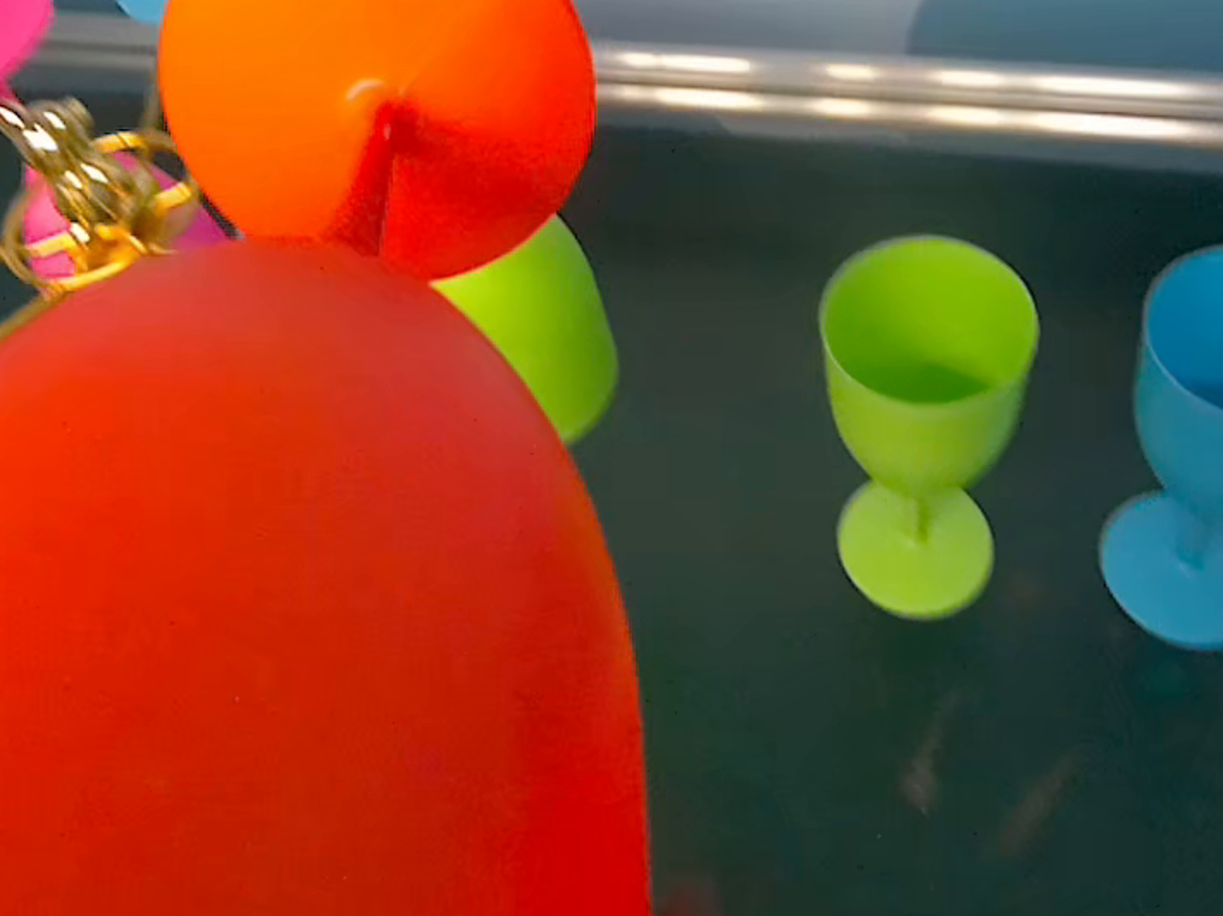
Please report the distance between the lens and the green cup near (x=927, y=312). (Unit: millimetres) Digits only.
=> 507
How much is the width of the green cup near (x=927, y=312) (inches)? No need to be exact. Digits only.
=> 3
